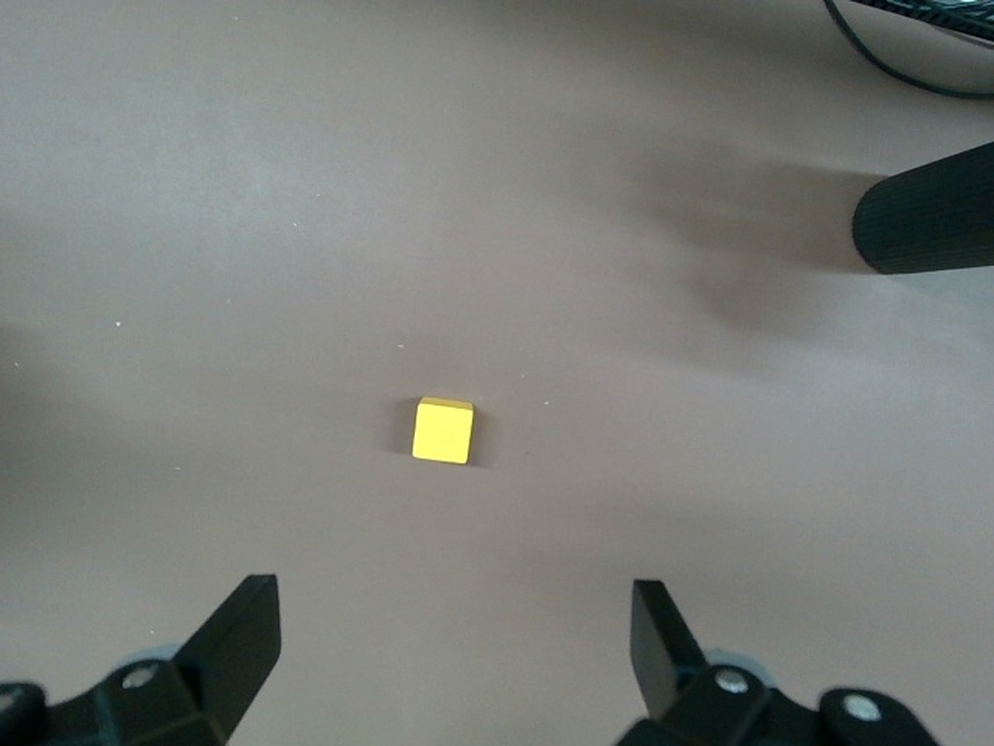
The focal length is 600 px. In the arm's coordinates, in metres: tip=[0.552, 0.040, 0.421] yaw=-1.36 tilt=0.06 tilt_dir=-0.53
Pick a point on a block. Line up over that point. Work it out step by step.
Block: at (443, 432)
Going straight down, the gripper lands at: (468, 412)
Error right in the picture ≈ -0.023 m
Error up in the picture ≈ -0.018 m
Picture right, in the arm's axes = (cos(yaw), sin(yaw)) = (cos(-1.36), sin(-1.36)) = (0.209, -0.978)
Picture up, in the arm's axes = (-sin(yaw), cos(yaw)) = (0.978, 0.209)
Move = error right * picture right + error up * picture up = -0.023 * (0.209, -0.978) + (-0.018) * (0.978, 0.209) = (-0.022, 0.019) m
New position = tip + move = (0.552, 0.040) + (-0.022, 0.019) = (0.530, 0.059) m
Length of the move = sqrt((-0.022)^2 + 0.019^2) = 0.029 m
Lined up before the move (within 0.02 m)? 0.029 >= 0.02, so no
